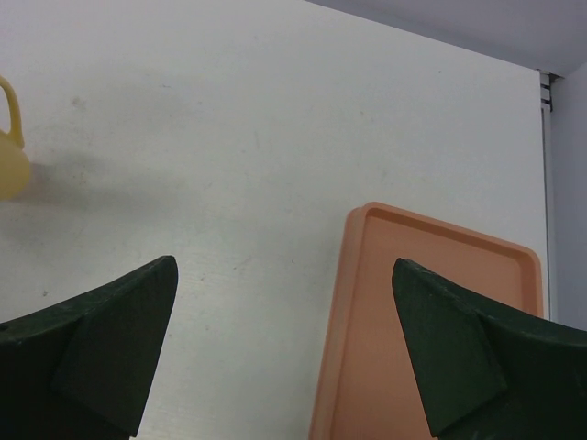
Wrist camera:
Input: Estimate, in the real 3D scene, the distance from the spot at (242, 161) to the spot at (492, 308).
Output: around 37.3 centimetres
Input: Please tell me the depth of the spot at (255, 347) as seen from the camera.
Output: around 37.4 centimetres
Input: Need depth of the spot at (242, 161) from the camera.
Output: around 43.4 centimetres
Input: which of the spot at (224, 402) and the spot at (415, 153) does the camera see from farther away
Output: the spot at (415, 153)
Input: i need the depth for the spot at (482, 76)
Output: around 53.9 centimetres
